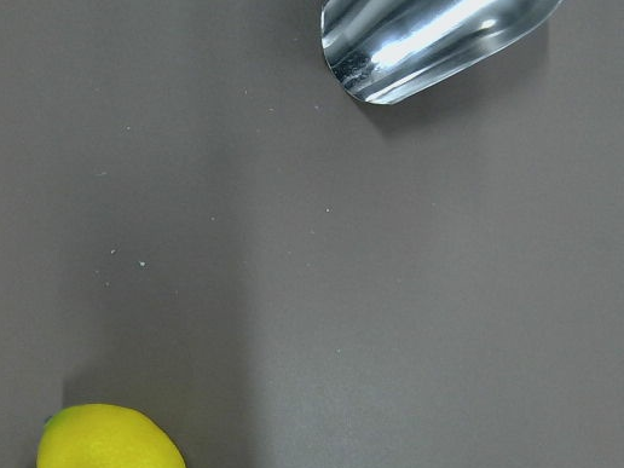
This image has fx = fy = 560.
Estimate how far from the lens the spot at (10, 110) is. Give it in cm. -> 34.3
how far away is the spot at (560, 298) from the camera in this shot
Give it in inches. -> 13.3
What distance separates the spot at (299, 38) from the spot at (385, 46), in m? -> 0.054
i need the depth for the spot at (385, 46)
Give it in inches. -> 12.5
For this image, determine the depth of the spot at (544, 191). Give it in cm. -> 33.4
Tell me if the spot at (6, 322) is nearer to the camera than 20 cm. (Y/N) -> N
